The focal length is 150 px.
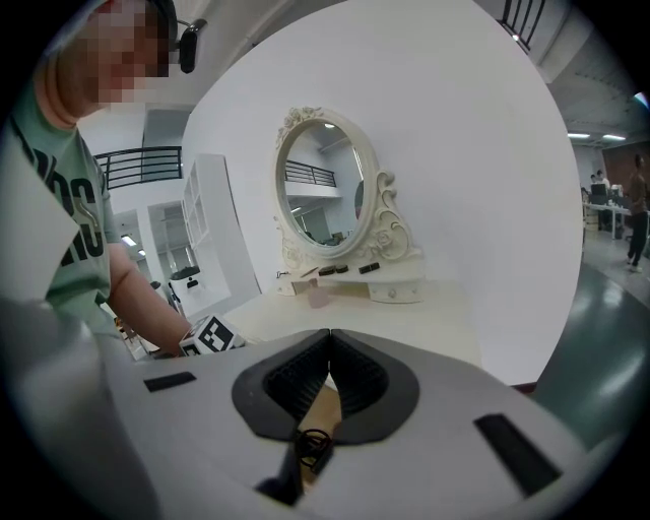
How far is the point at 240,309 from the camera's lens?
29.74 inches

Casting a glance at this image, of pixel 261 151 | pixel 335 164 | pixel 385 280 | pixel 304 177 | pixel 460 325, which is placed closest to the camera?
pixel 460 325

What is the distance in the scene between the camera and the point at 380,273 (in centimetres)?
49.5

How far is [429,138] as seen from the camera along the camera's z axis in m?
0.37

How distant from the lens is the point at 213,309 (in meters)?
0.95

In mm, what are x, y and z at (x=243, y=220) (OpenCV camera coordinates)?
(-676, -294, 1138)

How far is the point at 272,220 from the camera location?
2.978 ft

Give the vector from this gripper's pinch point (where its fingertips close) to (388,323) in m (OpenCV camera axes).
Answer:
(0.175, 0.128, 0.278)

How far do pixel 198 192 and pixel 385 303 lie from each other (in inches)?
61.65

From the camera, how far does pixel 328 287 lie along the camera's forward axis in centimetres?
68.5

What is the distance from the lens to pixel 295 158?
69.3cm

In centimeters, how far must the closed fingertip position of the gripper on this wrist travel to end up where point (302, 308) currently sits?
53.4

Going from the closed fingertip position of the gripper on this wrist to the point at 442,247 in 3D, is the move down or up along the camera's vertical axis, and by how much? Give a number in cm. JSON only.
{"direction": "up", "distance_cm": 8.7}

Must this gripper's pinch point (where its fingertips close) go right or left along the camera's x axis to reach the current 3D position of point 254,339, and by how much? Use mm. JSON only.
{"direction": "left", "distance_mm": 243}

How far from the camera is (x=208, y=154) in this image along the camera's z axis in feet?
3.20

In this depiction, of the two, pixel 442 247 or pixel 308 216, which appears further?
pixel 308 216

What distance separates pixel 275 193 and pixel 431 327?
0.86 m

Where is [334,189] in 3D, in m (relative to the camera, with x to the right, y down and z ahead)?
(0.034, -0.293, 0.630)

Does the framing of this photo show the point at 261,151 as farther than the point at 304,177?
Yes

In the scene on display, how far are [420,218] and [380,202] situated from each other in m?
0.15

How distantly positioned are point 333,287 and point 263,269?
0.69m

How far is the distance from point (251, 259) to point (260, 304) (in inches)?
23.65

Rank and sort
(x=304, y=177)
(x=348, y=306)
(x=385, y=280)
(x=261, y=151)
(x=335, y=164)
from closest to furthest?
(x=385, y=280), (x=348, y=306), (x=335, y=164), (x=304, y=177), (x=261, y=151)

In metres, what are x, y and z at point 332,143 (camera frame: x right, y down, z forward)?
(0.024, -0.476, 0.559)

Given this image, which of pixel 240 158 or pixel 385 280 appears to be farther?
pixel 240 158

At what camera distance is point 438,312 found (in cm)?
35.3

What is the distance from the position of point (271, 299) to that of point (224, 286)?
0.62 metres
